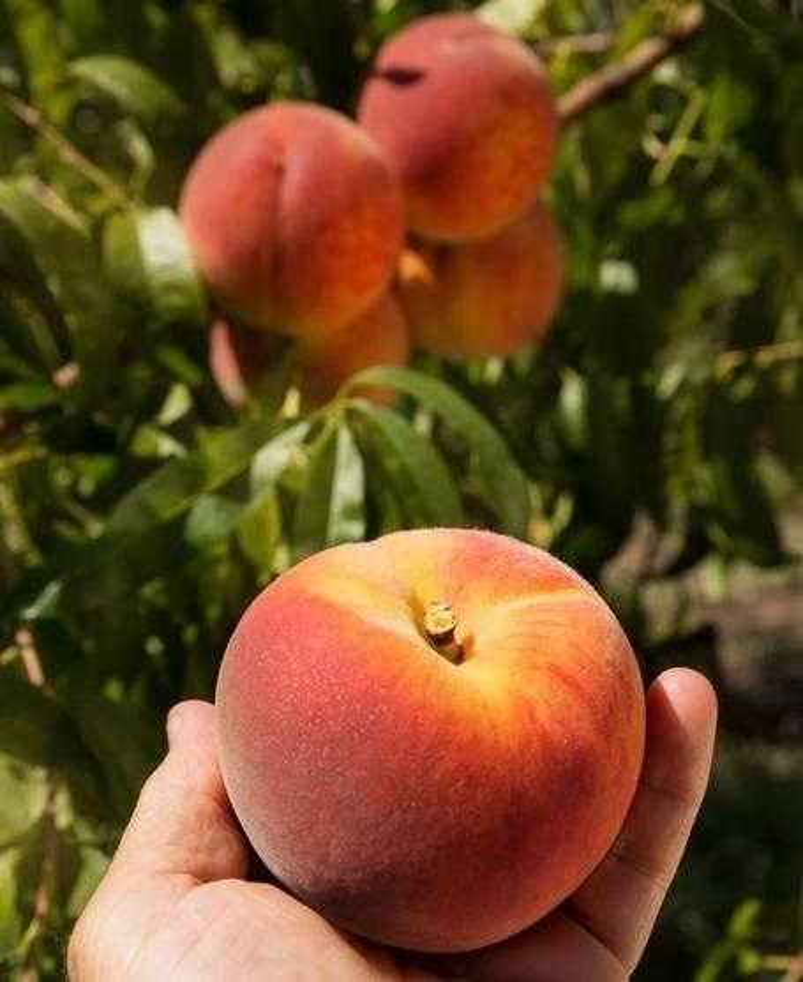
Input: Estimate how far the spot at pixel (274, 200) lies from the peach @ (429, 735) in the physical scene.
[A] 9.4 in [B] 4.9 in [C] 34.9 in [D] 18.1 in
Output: A
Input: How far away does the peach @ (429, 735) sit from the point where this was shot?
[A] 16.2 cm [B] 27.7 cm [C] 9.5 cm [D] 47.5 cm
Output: D
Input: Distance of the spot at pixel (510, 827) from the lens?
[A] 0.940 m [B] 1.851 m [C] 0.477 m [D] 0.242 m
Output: C
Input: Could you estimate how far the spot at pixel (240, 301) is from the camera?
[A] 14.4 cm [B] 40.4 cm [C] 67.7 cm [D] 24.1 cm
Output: C
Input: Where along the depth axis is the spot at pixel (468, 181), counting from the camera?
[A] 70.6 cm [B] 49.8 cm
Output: A
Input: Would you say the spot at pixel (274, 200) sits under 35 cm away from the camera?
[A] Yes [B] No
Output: B
